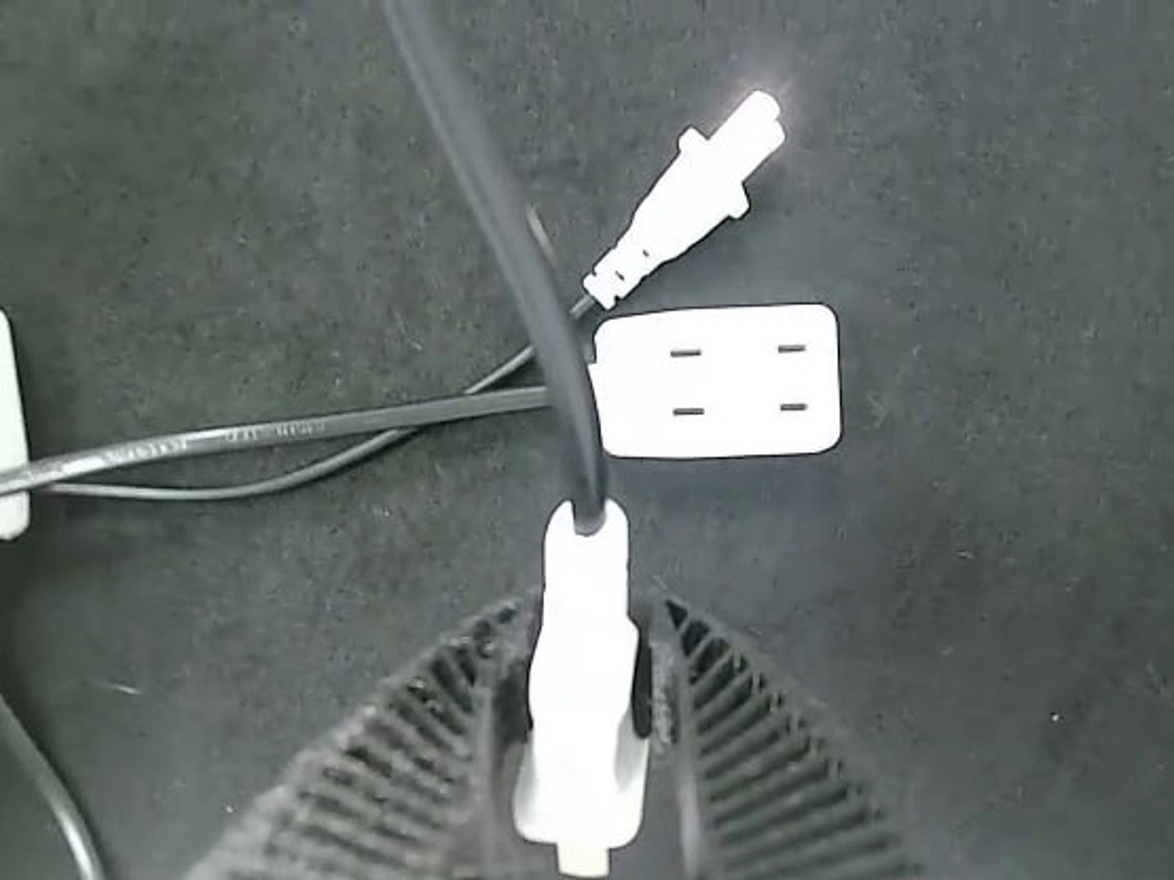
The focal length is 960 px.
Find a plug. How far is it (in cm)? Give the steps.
Location: (580, 701)
Edge pixels: (529, 680), (634, 693)
Size in pixels = √((634 - 529)² + (693 - 680)²) = 106 px
True size ≈ 1.3 cm
Depth = focal length × true size / size in pixels = 960 × 1.3 / 106 = 11.8 cm
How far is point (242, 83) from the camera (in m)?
0.207
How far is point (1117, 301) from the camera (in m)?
0.213
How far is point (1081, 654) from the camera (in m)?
0.211
